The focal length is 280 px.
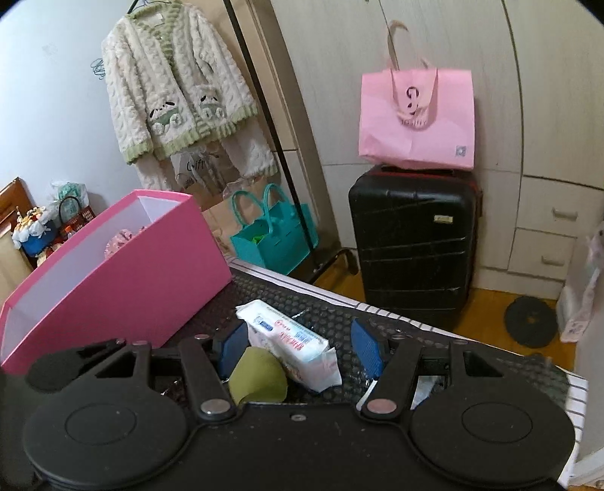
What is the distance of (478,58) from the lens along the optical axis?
474 millimetres

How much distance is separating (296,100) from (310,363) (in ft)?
3.819

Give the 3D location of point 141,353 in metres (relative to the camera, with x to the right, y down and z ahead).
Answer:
(-0.051, 0.030, 0.079)

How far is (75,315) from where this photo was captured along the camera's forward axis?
0.184 metres

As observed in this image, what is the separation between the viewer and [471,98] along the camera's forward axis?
0.490 meters

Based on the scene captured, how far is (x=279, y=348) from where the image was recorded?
17.5 cm

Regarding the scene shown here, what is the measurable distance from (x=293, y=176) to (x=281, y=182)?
113 mm

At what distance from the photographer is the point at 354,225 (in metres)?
0.801

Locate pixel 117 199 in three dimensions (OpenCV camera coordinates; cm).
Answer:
(-100.8, -35.6, 131.5)

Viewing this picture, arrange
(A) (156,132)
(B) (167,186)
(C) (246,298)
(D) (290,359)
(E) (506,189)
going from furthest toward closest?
1. (B) (167,186)
2. (A) (156,132)
3. (E) (506,189)
4. (C) (246,298)
5. (D) (290,359)

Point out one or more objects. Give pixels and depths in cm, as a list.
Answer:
- black suitcase (413, 244): 71.4 cm
- pink shopping bag (418, 120): 59.7 cm
- fluffy cardigan (177, 87): 81.9 cm

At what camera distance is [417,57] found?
56.8 centimetres

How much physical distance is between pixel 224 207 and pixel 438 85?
905 millimetres

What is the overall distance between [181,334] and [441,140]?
2.219 ft

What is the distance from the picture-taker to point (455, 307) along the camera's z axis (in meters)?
0.746

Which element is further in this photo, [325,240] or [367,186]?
[325,240]

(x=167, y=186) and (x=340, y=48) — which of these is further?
(x=167, y=186)

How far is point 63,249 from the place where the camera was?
0.306m
